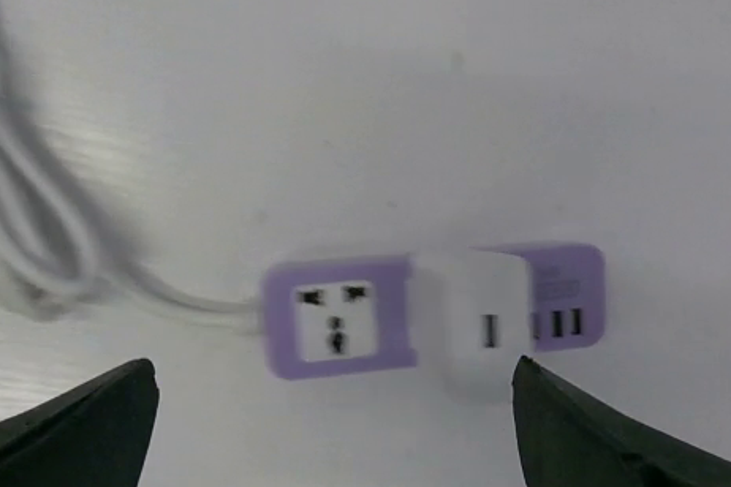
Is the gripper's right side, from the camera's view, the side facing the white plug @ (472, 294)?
yes
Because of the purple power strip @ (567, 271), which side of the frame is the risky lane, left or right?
right
